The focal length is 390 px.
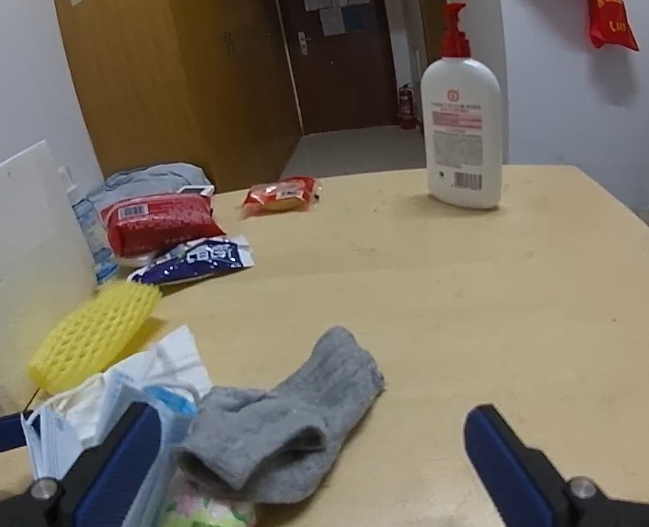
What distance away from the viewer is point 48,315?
0.857 feet

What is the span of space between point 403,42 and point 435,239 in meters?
3.88

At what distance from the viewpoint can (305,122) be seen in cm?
397.8

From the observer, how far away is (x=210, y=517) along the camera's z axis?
11.6cm

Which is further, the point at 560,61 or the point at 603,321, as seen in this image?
the point at 560,61

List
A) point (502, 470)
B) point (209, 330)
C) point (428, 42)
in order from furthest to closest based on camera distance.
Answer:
point (428, 42), point (209, 330), point (502, 470)

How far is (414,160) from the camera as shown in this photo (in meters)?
2.83

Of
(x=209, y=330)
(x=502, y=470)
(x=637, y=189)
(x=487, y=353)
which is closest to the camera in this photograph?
(x=502, y=470)

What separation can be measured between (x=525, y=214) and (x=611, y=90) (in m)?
1.48

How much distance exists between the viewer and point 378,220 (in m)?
0.37

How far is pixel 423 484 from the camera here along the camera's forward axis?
0.15 metres

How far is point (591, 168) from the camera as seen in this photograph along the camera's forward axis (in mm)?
1371

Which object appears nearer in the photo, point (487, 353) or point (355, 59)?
point (487, 353)

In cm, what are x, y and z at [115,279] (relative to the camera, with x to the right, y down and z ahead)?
(-21.8, 1.3, 36.5)

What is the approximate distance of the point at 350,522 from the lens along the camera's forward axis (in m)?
0.14

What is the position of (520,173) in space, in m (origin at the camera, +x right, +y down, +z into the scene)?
(0.245, -0.118, 0.437)

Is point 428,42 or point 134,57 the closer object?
point 134,57

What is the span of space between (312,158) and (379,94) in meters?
1.22

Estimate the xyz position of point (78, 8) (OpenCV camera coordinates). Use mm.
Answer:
(-1100, -1214, 1230)

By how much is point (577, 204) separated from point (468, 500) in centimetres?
34.4

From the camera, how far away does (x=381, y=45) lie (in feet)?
11.39

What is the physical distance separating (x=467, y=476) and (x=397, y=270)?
17.2 centimetres

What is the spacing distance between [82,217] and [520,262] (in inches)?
15.79
